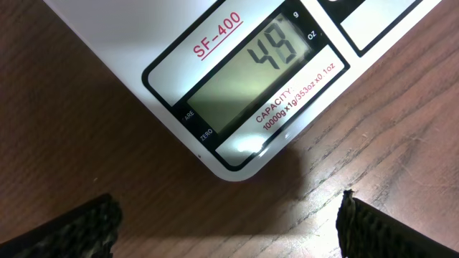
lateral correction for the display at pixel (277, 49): right
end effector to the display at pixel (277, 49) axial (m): 0.03
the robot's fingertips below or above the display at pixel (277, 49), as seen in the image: below
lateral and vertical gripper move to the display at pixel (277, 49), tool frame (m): right: 0.02, then up: 0.06
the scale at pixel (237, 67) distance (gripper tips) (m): 0.06
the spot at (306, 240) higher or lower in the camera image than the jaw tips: lower
